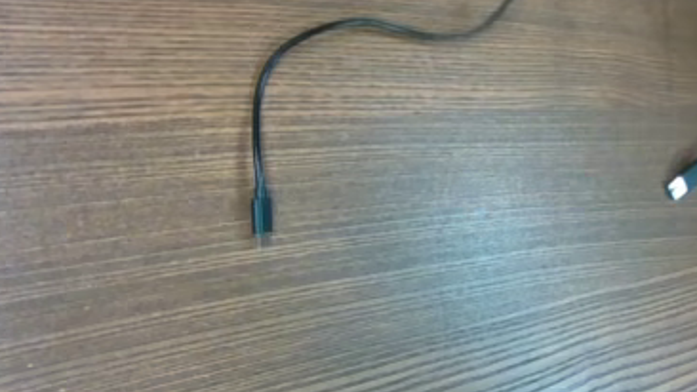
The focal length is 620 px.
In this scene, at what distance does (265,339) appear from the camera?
28.7 centimetres

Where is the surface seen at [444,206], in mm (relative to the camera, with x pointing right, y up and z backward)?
(53, -6, -332)

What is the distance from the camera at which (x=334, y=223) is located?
0.305 m

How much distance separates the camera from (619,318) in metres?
0.382

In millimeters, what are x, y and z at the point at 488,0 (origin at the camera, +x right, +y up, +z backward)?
(82, 113, -354)

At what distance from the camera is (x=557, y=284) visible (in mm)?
361

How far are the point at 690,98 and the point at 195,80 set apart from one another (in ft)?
1.143

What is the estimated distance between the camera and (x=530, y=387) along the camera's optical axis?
348mm

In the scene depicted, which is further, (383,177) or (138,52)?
(383,177)

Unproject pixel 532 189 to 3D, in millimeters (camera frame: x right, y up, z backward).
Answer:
(110, 4, -358)

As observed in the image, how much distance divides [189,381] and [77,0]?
0.163 m

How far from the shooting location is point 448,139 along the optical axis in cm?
33.6

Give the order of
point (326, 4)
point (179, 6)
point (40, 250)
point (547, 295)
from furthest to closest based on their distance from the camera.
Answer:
point (547, 295)
point (326, 4)
point (179, 6)
point (40, 250)

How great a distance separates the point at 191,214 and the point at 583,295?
239 mm

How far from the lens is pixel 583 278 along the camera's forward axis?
0.371m

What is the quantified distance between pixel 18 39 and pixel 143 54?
1.75 inches

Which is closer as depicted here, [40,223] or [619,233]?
[40,223]

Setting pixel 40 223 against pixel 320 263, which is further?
pixel 320 263

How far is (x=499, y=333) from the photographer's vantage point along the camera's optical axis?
34.1cm

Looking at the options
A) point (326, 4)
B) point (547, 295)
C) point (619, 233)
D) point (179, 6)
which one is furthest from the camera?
point (619, 233)

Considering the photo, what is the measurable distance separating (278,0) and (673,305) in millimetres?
326

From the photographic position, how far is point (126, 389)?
26.3 cm

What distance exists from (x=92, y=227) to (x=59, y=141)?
0.036 m
